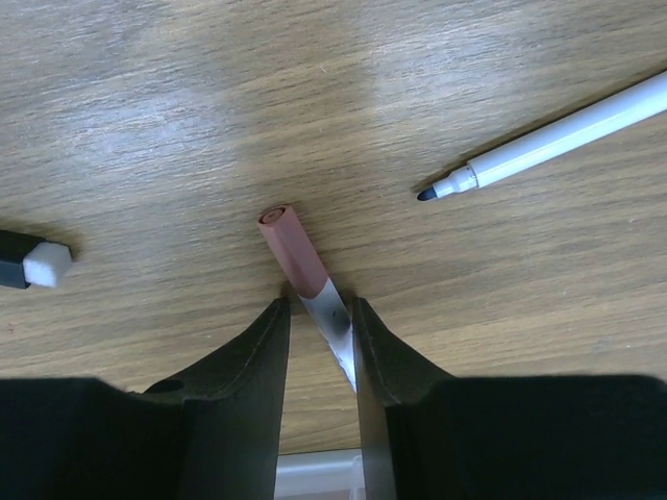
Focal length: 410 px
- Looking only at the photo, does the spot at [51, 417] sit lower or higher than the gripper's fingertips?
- lower
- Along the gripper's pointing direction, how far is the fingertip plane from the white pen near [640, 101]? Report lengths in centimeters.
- 2.1 cm
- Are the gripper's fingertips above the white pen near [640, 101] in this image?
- no
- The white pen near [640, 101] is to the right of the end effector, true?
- yes
